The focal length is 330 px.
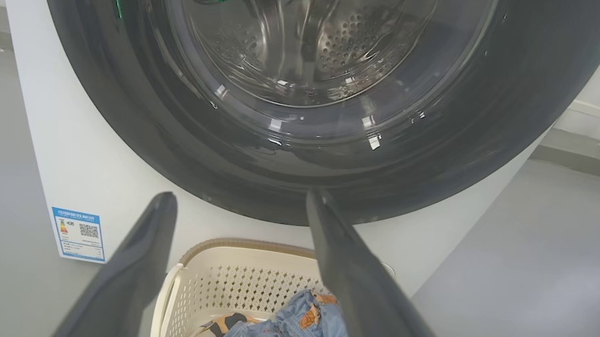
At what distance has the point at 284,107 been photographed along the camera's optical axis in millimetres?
373

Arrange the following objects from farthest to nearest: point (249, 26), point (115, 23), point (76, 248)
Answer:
point (76, 248)
point (249, 26)
point (115, 23)

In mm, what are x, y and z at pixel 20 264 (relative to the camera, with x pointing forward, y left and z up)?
(459, 430, -153)

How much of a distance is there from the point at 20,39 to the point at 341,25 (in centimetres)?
31.5

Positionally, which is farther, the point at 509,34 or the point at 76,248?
the point at 76,248

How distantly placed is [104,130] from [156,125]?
77mm

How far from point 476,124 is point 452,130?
21 millimetres

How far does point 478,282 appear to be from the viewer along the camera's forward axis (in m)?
0.725

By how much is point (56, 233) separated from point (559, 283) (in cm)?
98.0

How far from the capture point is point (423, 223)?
474mm

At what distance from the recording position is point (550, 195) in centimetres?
109.1

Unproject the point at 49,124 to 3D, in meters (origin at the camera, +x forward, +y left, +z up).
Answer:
(0.326, 0.277, 0.047)

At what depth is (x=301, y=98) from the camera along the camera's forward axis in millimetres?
376

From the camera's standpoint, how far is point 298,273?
19.64 inches

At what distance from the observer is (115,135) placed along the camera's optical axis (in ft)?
1.120

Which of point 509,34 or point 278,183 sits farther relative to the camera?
point 278,183

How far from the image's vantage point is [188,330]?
446 mm

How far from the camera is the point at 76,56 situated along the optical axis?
10.13 inches

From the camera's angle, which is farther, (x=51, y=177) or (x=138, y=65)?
(x=51, y=177)

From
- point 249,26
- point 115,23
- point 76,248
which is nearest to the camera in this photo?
point 115,23

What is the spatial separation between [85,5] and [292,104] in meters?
0.225

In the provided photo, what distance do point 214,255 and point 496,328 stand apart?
51.9 cm

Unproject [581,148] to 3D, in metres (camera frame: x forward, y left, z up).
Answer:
(1.305, -1.010, 0.075)
